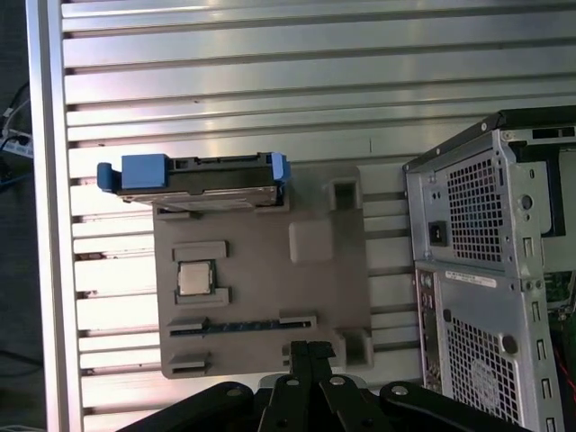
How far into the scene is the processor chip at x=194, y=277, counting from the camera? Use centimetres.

35.6 cm

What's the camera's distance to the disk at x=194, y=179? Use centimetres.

22.2 cm

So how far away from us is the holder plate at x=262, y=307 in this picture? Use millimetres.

366 mm

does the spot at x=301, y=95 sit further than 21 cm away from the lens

Yes

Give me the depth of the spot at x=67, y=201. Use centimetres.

37.3 cm

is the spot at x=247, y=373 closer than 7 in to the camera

No

